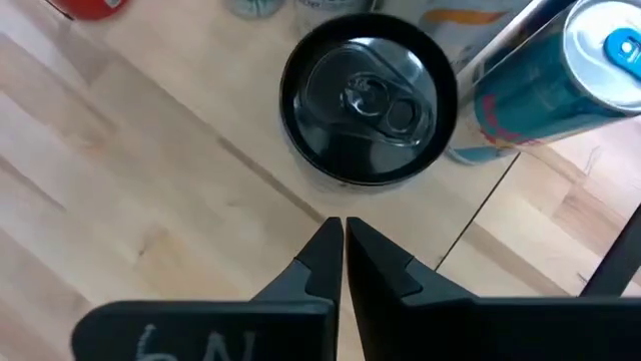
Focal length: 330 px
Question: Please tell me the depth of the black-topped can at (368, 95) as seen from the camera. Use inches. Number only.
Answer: 7.3

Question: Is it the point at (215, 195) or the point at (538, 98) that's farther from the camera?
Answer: point at (215, 195)

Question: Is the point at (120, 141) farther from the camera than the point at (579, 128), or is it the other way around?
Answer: point at (120, 141)

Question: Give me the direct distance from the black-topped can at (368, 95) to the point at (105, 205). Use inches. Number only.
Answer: 10.1

